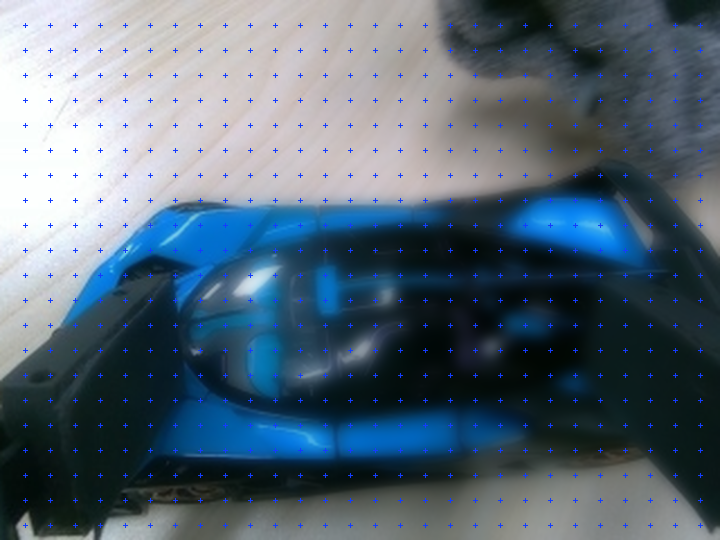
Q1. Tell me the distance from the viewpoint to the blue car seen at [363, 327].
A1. 97 mm or so.

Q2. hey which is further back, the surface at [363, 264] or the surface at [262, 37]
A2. Looks like the surface at [262, 37].

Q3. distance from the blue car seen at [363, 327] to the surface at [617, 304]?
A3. It comes to 45 mm.

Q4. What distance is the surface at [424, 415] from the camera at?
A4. 97 mm from the camera.

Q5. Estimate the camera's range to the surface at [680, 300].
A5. Somewhere near 81 mm.

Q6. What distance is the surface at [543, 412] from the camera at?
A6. About 98 mm.

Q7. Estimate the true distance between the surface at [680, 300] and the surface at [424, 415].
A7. 49 mm or so.

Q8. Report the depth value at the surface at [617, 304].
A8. Around 83 mm.

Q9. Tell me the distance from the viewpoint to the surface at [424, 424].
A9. Its depth is about 97 mm.

